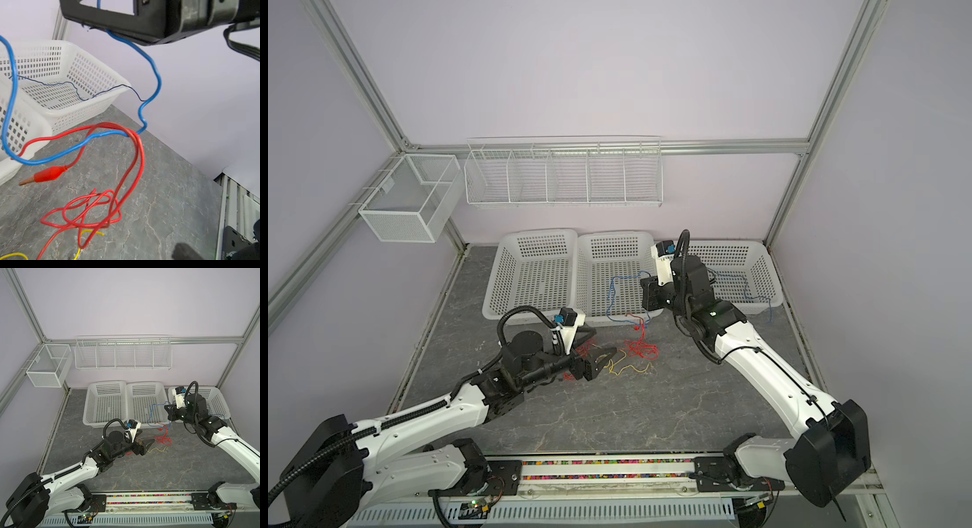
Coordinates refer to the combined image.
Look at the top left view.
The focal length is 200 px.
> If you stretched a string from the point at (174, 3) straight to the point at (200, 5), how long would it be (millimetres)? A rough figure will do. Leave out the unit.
15
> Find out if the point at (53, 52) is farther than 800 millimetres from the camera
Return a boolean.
false
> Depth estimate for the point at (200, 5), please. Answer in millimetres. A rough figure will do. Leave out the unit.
126
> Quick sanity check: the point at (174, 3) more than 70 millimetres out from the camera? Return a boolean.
true
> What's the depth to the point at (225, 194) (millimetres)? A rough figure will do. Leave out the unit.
616
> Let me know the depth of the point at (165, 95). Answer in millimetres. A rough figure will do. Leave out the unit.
688
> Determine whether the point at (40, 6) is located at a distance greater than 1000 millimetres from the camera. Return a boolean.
false
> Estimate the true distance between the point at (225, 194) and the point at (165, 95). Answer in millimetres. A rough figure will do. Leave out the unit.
314
